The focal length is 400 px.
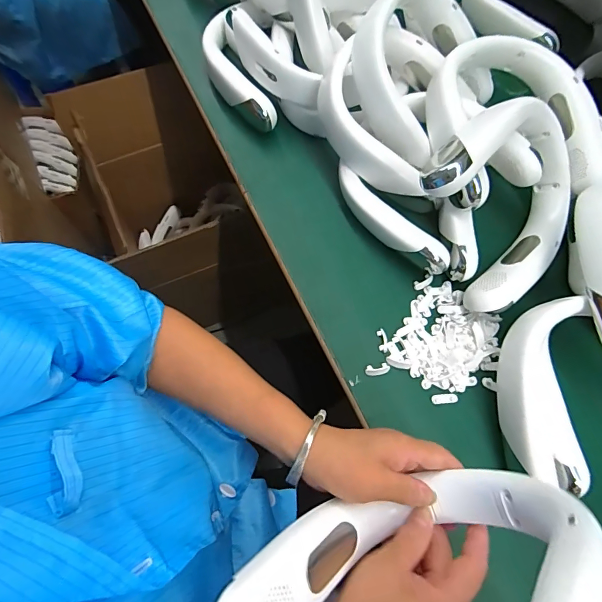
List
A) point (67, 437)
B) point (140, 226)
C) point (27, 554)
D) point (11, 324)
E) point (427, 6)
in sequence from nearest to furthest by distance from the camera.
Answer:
point (27, 554) < point (11, 324) < point (67, 437) < point (427, 6) < point (140, 226)

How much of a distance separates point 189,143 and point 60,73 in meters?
0.447

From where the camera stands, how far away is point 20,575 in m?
0.165

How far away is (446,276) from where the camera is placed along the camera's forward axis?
0.480 meters

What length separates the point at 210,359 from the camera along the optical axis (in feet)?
1.235

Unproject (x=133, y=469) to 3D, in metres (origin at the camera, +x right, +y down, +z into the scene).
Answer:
(-0.111, 0.112, 0.263)

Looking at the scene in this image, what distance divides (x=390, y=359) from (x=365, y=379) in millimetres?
36

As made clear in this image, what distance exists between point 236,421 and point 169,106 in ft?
2.757

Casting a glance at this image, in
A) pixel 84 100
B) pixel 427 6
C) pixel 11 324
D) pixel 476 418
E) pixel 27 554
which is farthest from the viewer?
pixel 84 100

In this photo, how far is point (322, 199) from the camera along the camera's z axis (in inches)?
19.82

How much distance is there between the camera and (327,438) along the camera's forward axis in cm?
32.0

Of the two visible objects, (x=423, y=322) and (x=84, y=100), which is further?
(x=84, y=100)

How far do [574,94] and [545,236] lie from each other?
0.176 metres

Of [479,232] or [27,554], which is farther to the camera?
[479,232]

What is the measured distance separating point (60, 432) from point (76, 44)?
1176mm

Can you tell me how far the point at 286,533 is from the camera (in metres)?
0.283

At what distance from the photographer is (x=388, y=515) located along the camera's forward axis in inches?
12.76

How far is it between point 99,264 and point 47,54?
3.490 ft

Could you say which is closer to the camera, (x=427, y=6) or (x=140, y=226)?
(x=427, y=6)

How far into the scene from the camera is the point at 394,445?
1.006ft

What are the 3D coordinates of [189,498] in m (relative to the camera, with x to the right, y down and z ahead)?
(-0.085, 0.150, 0.299)

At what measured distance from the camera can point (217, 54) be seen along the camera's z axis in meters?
0.539

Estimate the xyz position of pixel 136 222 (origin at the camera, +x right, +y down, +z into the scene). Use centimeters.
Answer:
(-46.5, -22.1, 112.1)
